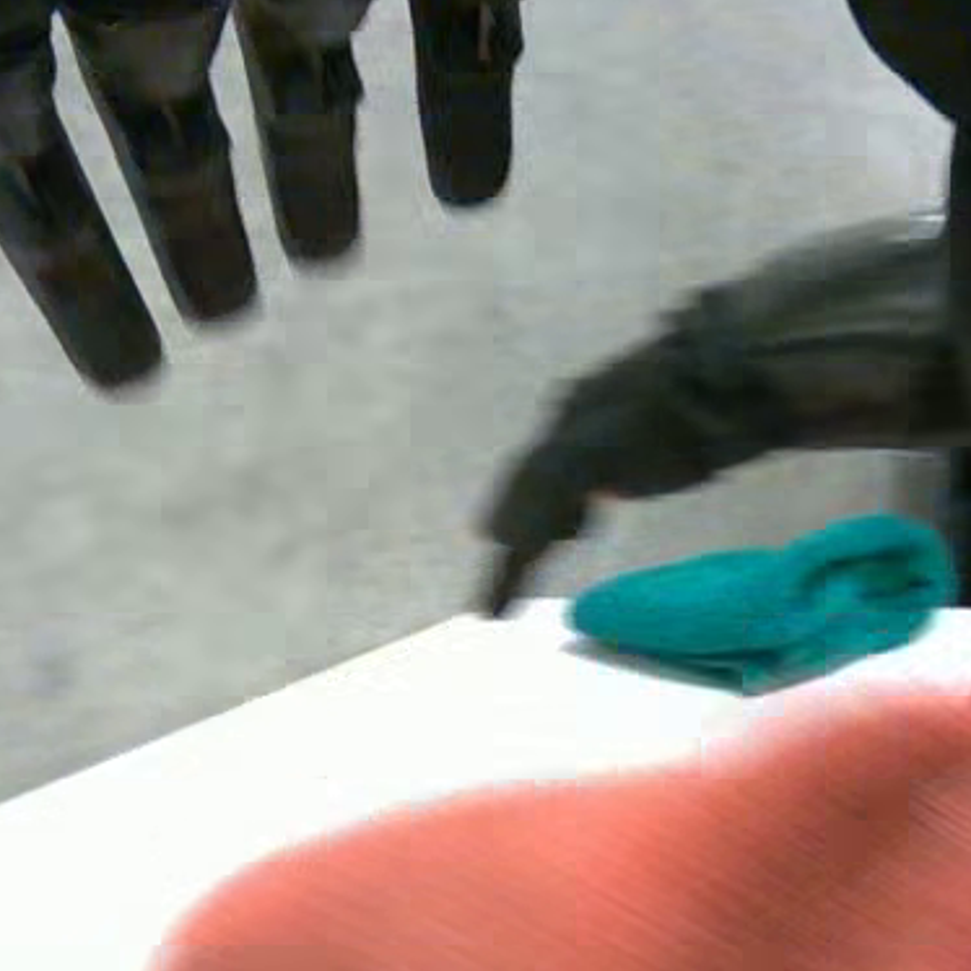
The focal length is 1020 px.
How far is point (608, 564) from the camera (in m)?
1.12
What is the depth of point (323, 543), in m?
0.85
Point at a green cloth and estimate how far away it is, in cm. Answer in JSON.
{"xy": [764, 598], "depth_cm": 60.0}
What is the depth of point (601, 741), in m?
0.58
